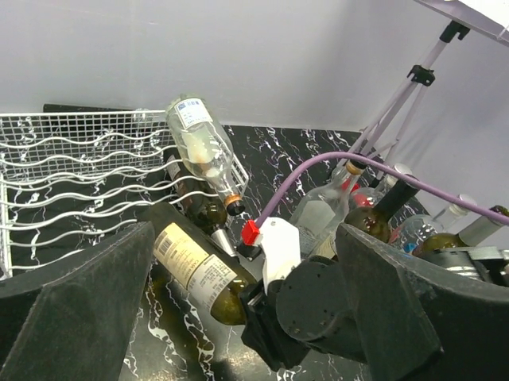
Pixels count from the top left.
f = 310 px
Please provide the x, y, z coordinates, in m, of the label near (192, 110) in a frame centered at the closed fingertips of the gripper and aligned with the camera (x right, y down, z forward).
(-0.097, -0.162, 0.393)
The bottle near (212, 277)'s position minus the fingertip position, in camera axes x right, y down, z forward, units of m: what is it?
(-0.043, 0.088, 0.244)
